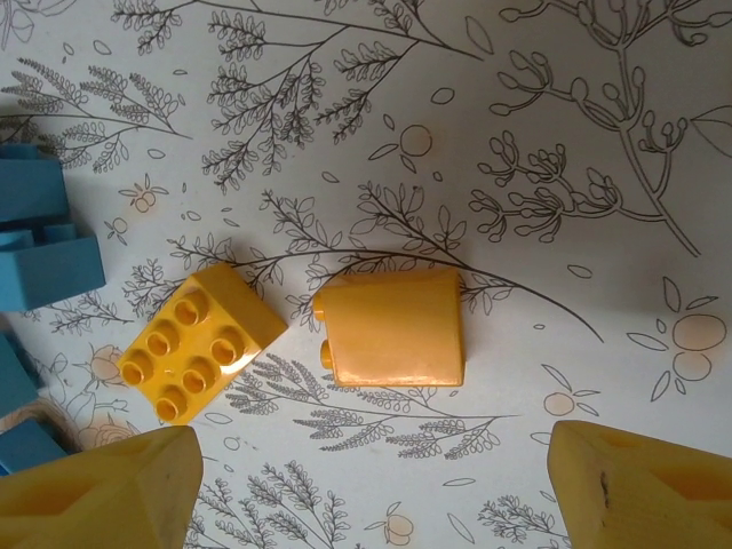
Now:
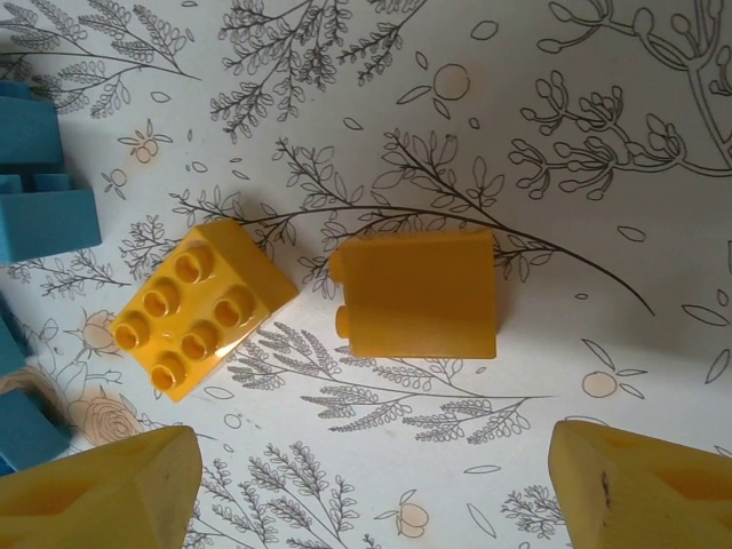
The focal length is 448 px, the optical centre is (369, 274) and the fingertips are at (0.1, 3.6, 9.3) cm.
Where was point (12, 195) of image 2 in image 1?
[24, 249]
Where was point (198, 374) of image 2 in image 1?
[199, 404]
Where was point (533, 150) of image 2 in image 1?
[490, 199]
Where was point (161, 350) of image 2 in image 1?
[164, 384]
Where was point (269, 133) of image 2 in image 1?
[255, 185]
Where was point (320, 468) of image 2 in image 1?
[313, 484]
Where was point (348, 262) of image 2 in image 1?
[330, 302]
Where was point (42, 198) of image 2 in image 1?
[51, 249]
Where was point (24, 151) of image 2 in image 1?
[34, 206]
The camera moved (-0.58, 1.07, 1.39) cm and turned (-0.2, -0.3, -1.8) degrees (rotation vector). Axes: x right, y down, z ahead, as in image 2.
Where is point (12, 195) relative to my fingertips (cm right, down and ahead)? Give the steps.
Match in image 1: (24, 249)
Lens distortion: small
Without the rotation = (24, 249) rotated by (0.2, 0.3, 1.8) degrees = (29, 237)
Shift in y = 237 - 195 = 42 px
Pixels from centre = 237 - 274 = -37 px
Depth = (focal length * move down - pixels from centre * move ahead) / shift = (448 * 1.07 - (-37) * 1.39) / 42 = (479.36 - (-51.43)) / 42 = 530.79 / 42 = 12.6 cm
Right of the camera: about -10.2 cm
Down from the camera: about -2.3 cm
Offset = (right, down, depth) - fingertips = (-10.2, -2.3, 12.6) - (0.1, 3.6, 9.3) = (-10.3, -5.9, 3.3) cm
Between the fingers? no
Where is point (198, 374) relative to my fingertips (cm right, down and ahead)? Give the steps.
Match in image 1: (199, 404)
Lens distortion: small
Without the rotation = (199, 404) rotated by (0.2, 0.3, 1.8) degrees = (198, 397)
Shift in y = 397 - 374 = 23 px
Pixels from centre = 397 - 274 = 123 px
Depth = (focal length * move down - pixels from centre * move ahead) / shift = (448 * 1.07 - 123 * 1.39) / 23 = (479.36 - 170.97) / 23 = 308.39 / 23 = 13.4 cm
Right of the camera = (x - centre x) * depth / focal length = (198 - 369) * 13.4 / 448 = -5.1 cm
Down from the camera = (y - centre y) * depth / focal length = (374 - 274) * 13.4 / 448 = 3.0 cm
Offset = (right, down, depth) - fingertips = (-5.1, 3.0, 13.4) - (0.1, 3.6, 9.3) = (-5.2, -0.6, 4.1) cm
Between the fingers? no
